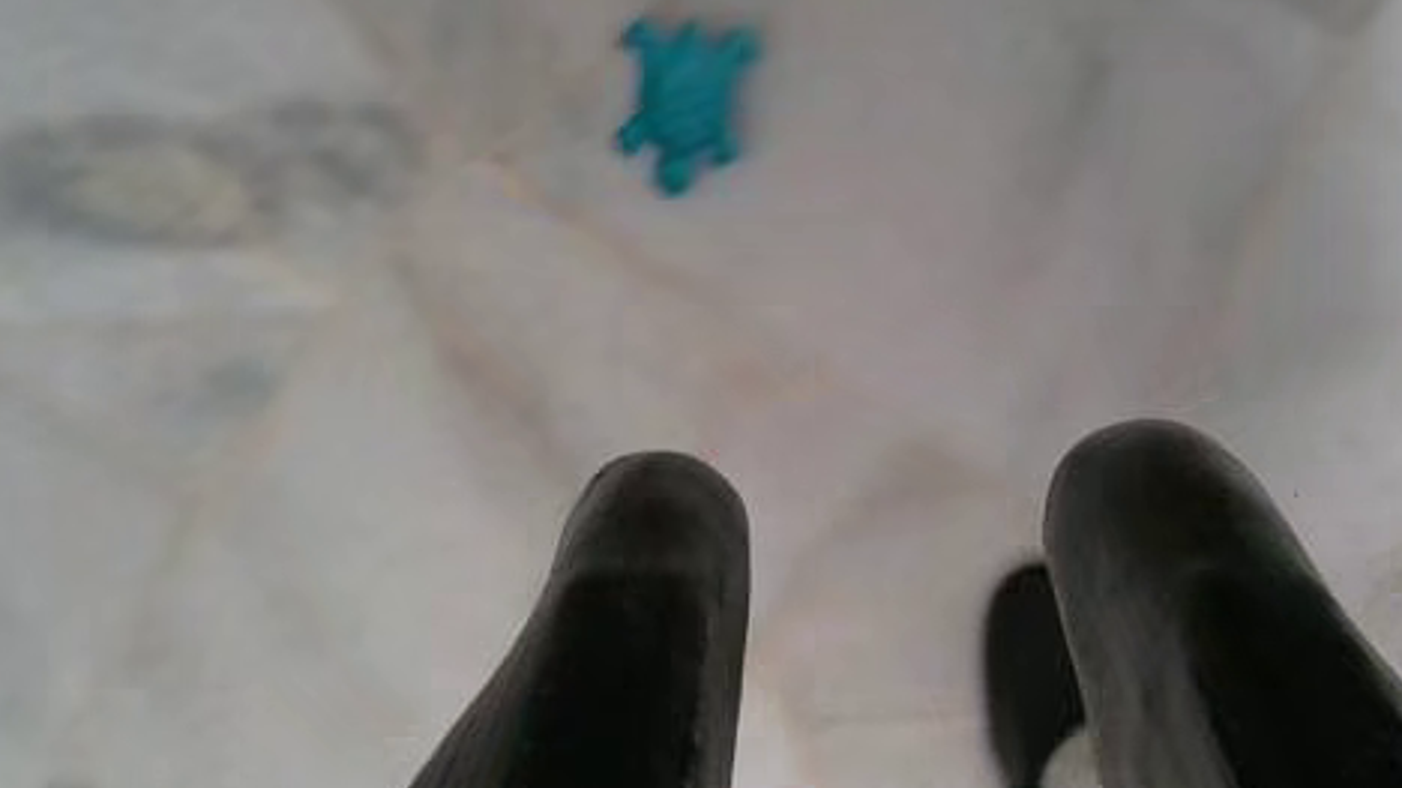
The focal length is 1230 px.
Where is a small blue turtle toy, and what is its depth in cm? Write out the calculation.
Location: (690, 67)
Edges: (681, 193), (691, 23)
Apparent size = √((691 − 681)² + (193 − 23)²) = 170 px
Actual size ≈ 8.7 cm
Distance from the camera = focal length × actual size ÷ apparent size = 1230 × 8.7 ÷ 170 = 62.9 cm
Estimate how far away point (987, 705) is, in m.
0.614
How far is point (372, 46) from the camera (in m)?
0.668
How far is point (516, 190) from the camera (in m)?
0.650
